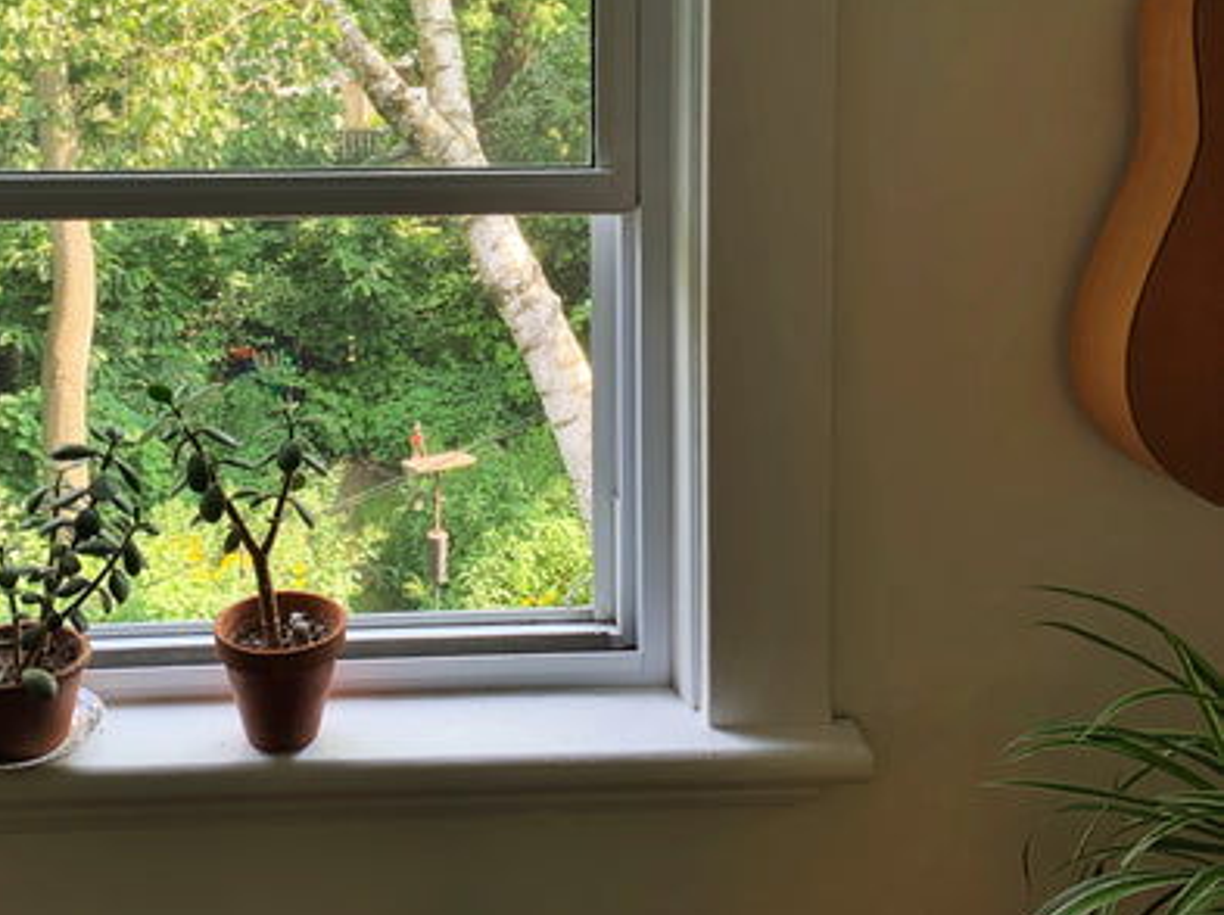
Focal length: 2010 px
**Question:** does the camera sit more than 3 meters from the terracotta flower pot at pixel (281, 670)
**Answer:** nope

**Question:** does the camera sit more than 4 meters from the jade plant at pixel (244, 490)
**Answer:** nope

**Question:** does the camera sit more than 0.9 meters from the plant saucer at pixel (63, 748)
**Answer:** yep

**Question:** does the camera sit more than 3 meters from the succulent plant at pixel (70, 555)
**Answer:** nope

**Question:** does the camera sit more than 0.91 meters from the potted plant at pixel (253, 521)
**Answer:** yep

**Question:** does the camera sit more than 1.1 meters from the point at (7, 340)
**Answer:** yep

